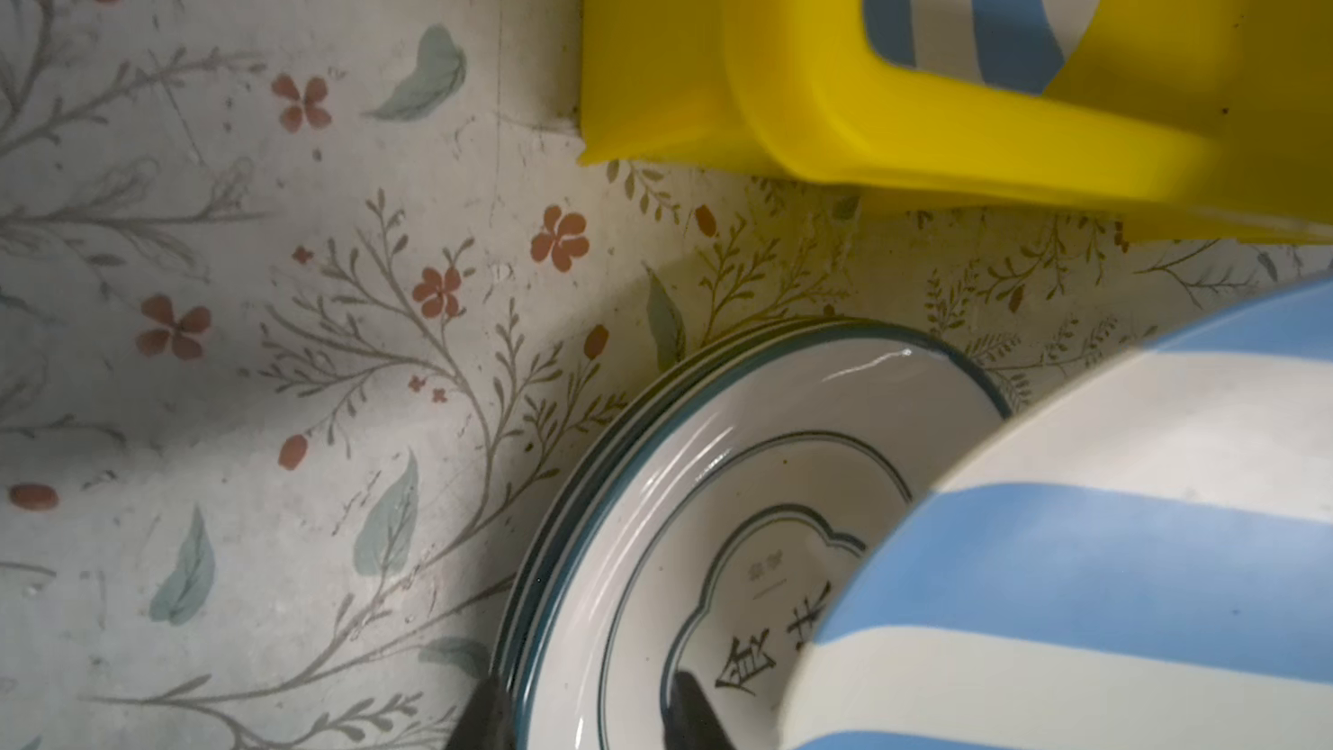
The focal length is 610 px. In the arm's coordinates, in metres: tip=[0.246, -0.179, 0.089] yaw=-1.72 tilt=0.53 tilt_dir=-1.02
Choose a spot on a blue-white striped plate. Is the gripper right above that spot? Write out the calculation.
Blue-white striped plate: at (1118, 693)
Spot straight below the gripper: (457, 525)
Error right in the image ≈ 0.121 m
Error up in the image ≈ -0.022 m
Image right, in the arm's axes = (cos(yaw), sin(yaw)) = (cos(-1.72), sin(-1.72)) = (-0.149, -0.989)
Image up, in the arm's axes = (-sin(yaw), cos(yaw)) = (0.989, -0.149)
Move = error right × image right + error up × image up = 0.121 × (-0.149, -0.989) + (-0.022) × (0.989, -0.149) = (-0.040, -0.116) m
Target = tip + move = (0.246, -0.179) + (-0.040, -0.116) = (0.206, -0.295) m
Length of the move = √((-0.040)² + (-0.116)²) = 0.123 m
Lined up (within 0.02 m)? 0.123 ≥ 0.02, so no
